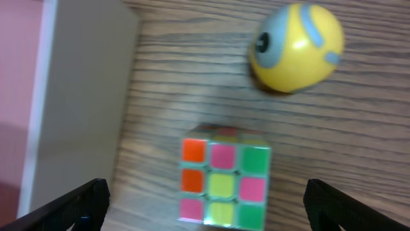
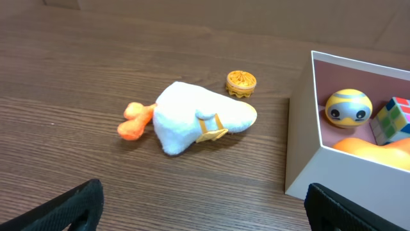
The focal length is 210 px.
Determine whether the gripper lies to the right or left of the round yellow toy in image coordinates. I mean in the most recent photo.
left

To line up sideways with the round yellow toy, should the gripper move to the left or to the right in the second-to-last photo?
right

